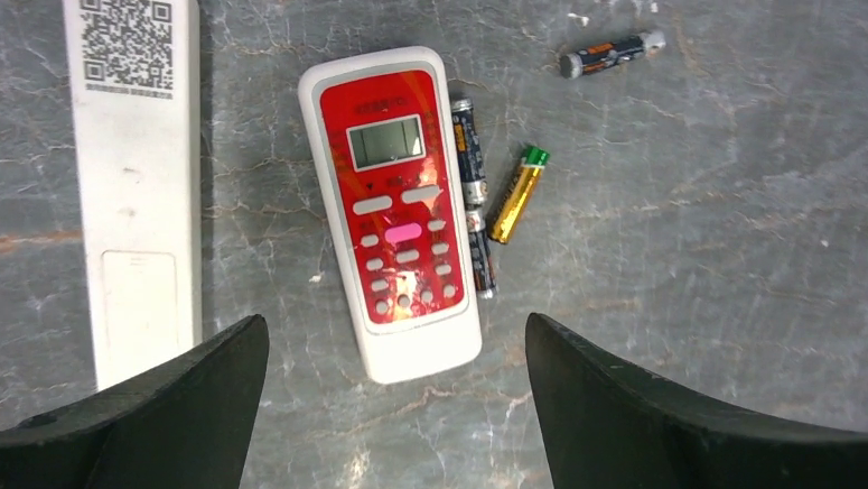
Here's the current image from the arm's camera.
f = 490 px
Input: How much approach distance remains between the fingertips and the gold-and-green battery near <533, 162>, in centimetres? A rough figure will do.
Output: 8 cm forward.
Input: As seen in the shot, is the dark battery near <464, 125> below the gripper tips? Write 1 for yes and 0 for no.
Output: 0.
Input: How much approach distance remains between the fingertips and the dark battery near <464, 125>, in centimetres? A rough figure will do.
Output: 8 cm forward.
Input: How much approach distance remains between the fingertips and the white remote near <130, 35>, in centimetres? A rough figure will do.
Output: 7 cm forward.
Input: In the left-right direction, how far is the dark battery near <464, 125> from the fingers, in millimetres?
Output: Just about 27 mm right.
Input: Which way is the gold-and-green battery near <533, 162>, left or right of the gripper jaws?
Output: Right, no doubt.
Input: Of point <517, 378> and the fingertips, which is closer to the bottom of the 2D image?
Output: Point <517, 378> is nearer the bottom of the 2D image than the fingertips.
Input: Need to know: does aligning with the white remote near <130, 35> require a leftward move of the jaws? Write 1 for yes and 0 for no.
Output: 1
